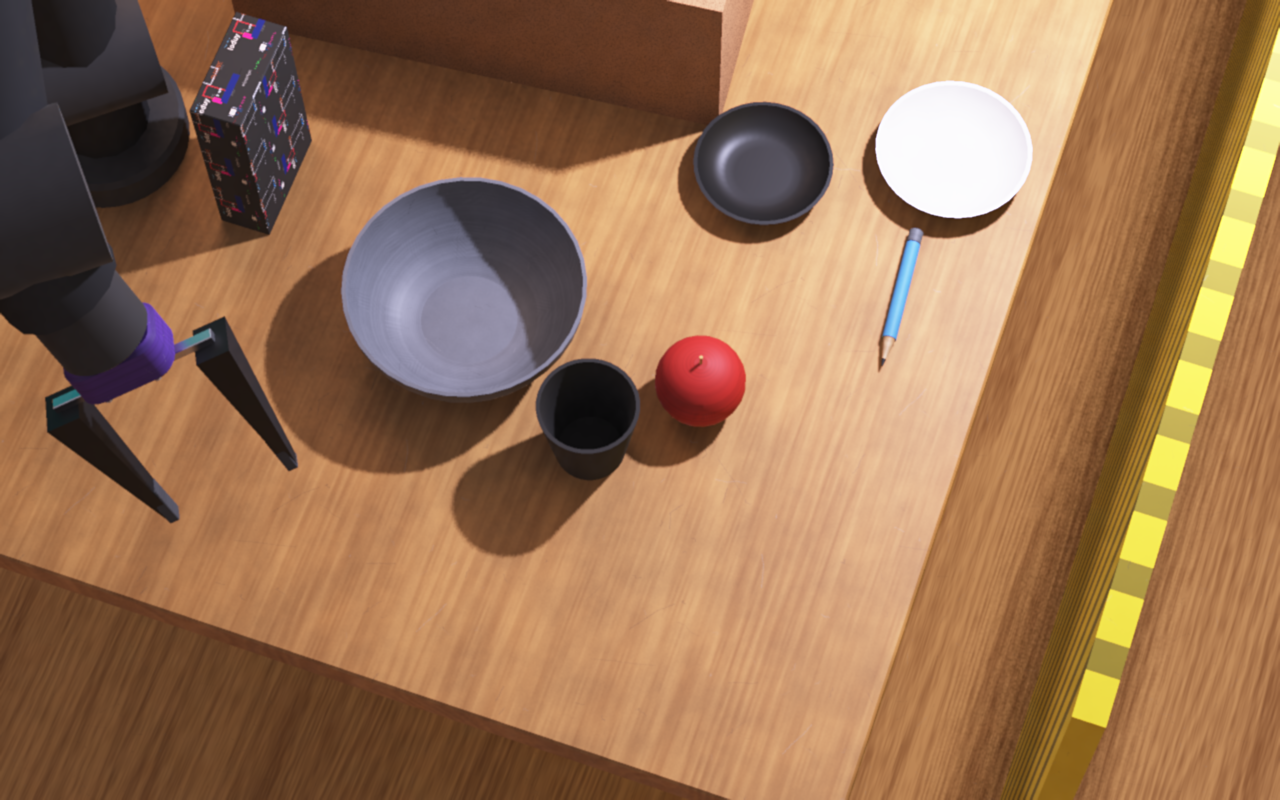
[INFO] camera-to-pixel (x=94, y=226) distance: 1.63 metres
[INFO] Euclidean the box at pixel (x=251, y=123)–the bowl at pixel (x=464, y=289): 0.22 metres
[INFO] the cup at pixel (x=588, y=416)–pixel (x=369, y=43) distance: 0.37 metres
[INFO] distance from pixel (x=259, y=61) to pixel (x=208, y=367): 0.41 metres
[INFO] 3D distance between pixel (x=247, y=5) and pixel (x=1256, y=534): 1.38 metres
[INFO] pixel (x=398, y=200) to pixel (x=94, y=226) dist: 0.56 metres
